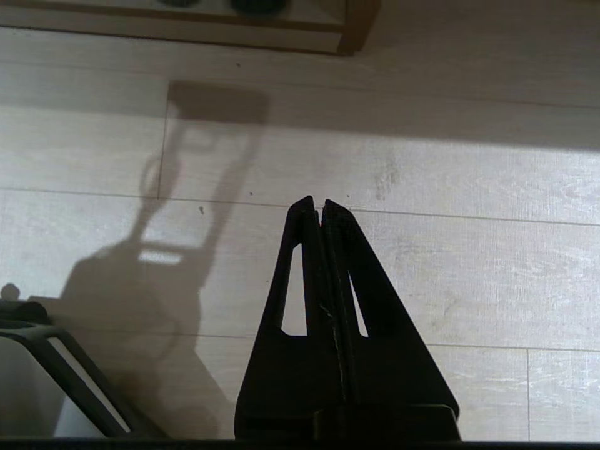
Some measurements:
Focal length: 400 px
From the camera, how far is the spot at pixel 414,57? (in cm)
About 66.4 centimeters
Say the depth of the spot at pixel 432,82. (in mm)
About 663 millimeters
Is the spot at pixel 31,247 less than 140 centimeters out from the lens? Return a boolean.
True
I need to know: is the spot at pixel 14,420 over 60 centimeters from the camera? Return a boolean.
False
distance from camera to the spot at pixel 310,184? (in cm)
About 62.4 centimeters
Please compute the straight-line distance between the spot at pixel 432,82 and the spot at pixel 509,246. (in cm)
About 29.0 centimeters
